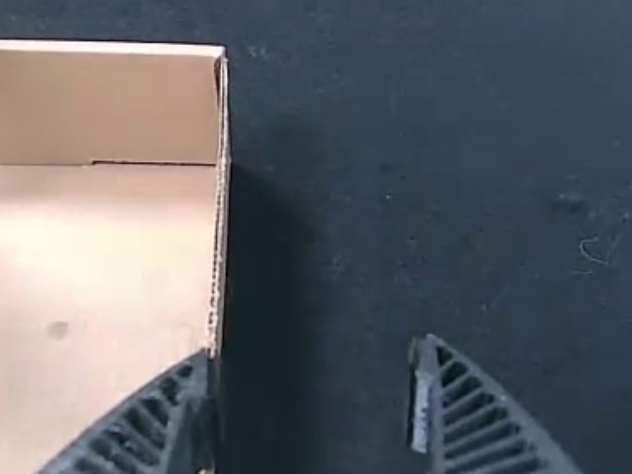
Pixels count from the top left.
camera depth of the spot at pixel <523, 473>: 102 mm.
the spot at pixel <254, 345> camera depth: 220 mm.
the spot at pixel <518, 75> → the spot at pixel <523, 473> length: 222 mm.
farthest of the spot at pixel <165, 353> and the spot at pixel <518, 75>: The spot at pixel <518, 75>.
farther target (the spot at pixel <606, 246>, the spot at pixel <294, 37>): The spot at pixel <294, 37>.
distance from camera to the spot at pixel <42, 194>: 250 mm.
